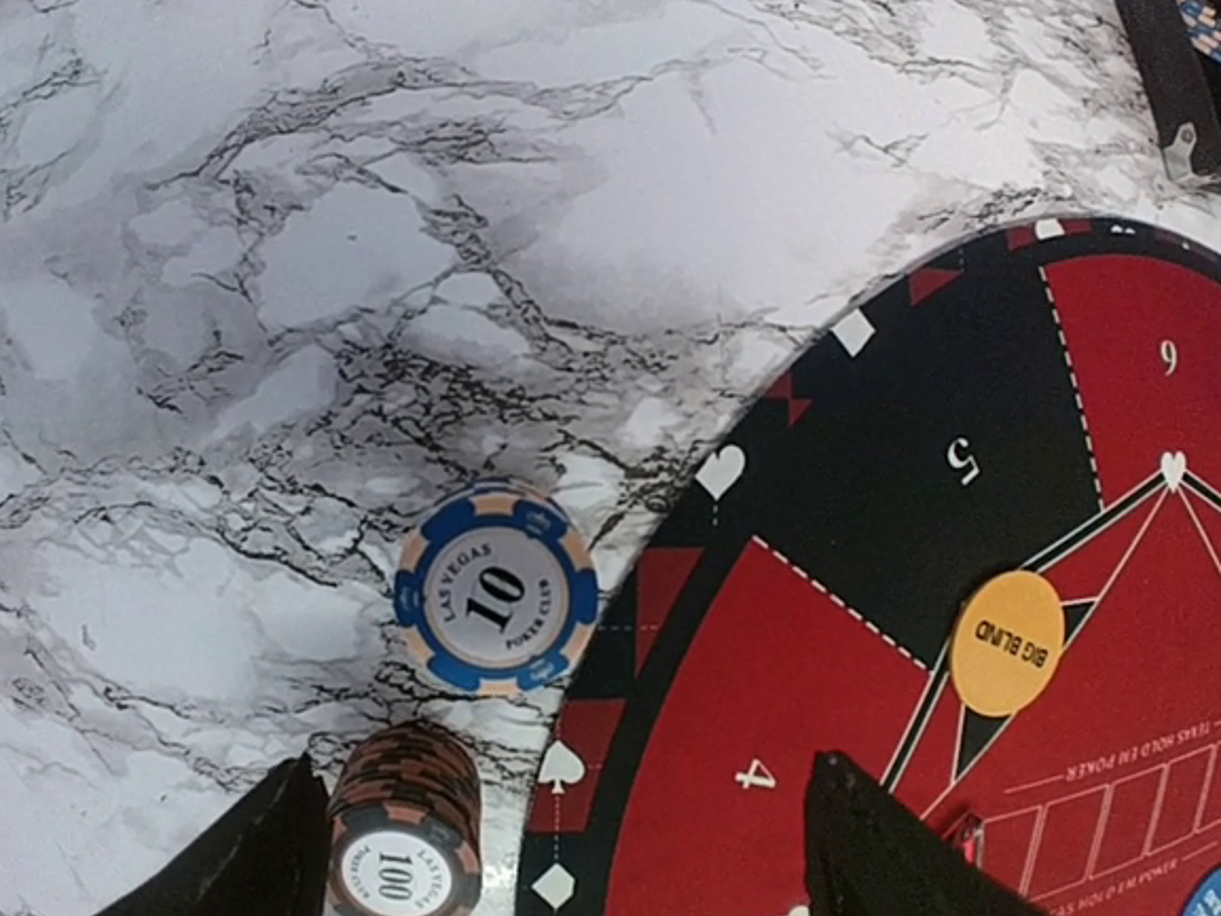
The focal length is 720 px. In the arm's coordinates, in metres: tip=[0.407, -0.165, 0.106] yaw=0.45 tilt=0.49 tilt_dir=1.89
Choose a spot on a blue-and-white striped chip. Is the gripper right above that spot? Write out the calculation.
Blue-and-white striped chip: pixel (494, 587)
Going straight down, the gripper lands at: (541, 641)
Error right in the picture: about -0.010 m
Error up in the picture: about 0.025 m
Picture right, in the arm's axes = (cos(yaw), sin(yaw)) = (cos(0.45), sin(0.45)) = (0.900, 0.435)
Picture up, in the arm's axes = (-sin(yaw), cos(yaw)) = (-0.435, 0.900)
Move = error right * picture right + error up * picture up = -0.010 * (0.900, 0.435) + 0.025 * (-0.435, 0.900) = (-0.020, 0.018) m
New position = tip + move = (0.407, -0.165) + (-0.020, 0.018) = (0.387, -0.147) m
Distance to move = sqrt((-0.020)^2 + 0.018^2) = 0.027 m
Lined up (within 0.02 m)? 0.027 >= 0.02, so no
